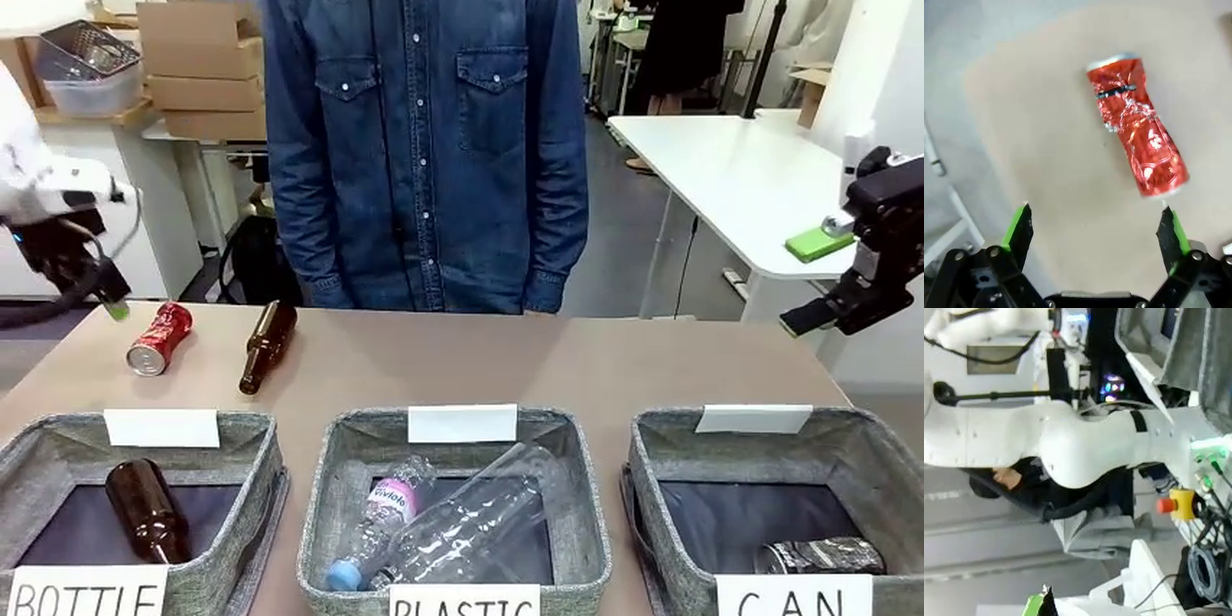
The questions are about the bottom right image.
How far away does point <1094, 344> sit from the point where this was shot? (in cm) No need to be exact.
Approx. 190 centimetres

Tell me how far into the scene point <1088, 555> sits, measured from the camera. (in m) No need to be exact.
Approx. 2.56 metres

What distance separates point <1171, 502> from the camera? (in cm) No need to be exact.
Approx. 106 centimetres

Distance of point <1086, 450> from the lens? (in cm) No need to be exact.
Approx. 83 centimetres

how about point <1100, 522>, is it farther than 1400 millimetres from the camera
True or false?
True

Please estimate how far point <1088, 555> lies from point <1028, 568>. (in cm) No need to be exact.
Approx. 109 centimetres

